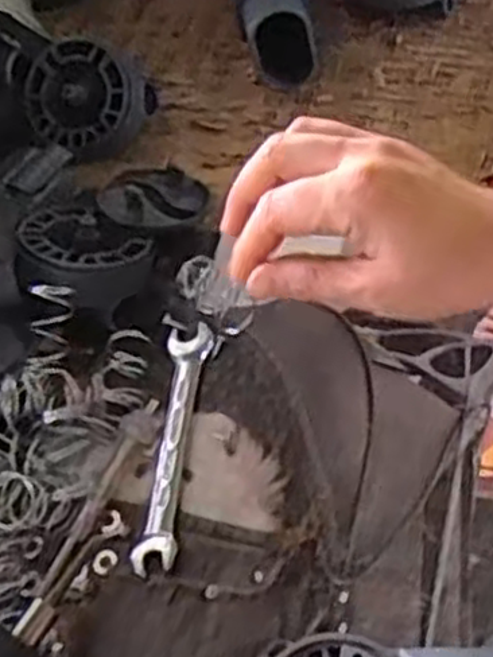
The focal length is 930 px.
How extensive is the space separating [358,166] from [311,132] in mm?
33

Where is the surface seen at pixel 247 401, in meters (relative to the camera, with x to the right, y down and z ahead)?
(0.001, 0.033, 0.432)

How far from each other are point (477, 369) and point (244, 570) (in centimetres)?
13.4

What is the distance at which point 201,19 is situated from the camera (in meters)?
0.575

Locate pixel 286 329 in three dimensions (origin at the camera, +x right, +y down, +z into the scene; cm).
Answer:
(1.9, 0.0, 44.3)

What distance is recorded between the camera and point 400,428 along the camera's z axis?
0.411 meters

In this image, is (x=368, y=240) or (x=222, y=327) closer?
(x=368, y=240)

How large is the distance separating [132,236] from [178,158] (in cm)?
7.7

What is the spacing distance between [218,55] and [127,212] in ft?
0.471

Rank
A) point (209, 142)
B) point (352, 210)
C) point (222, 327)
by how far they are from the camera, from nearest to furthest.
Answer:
point (352, 210) → point (222, 327) → point (209, 142)

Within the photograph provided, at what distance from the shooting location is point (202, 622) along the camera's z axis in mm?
385

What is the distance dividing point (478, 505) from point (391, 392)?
0.066m

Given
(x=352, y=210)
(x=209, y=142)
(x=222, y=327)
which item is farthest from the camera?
(x=209, y=142)

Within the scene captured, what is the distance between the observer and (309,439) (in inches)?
16.40

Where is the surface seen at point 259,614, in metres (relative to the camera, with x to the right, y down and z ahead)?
(0.006, 0.115, 0.383)

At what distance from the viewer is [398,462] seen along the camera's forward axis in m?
0.404

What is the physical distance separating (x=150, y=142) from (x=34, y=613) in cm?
27.1

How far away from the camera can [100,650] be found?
389 millimetres

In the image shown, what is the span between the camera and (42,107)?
1.730ft

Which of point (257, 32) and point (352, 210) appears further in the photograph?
point (257, 32)

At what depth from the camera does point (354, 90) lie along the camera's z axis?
515 mm

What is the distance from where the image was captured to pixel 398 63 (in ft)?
1.696
